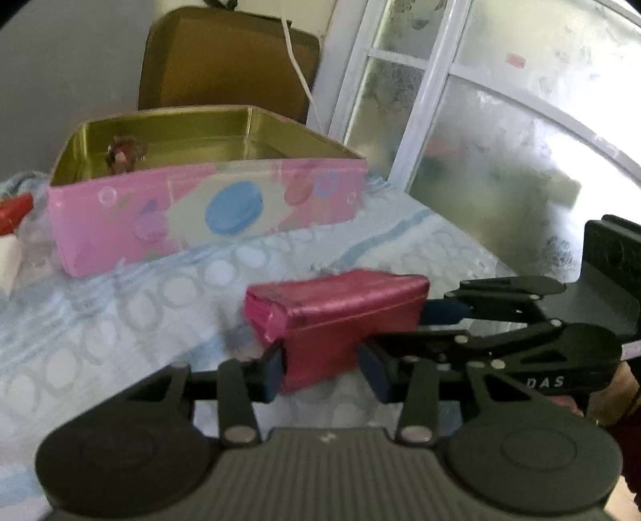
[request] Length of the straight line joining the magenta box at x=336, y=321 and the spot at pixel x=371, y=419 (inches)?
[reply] ~2.5 inches
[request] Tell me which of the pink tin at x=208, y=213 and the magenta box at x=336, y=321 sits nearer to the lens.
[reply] the magenta box
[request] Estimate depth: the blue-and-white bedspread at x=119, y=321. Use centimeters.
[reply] ~15.2 centimeters
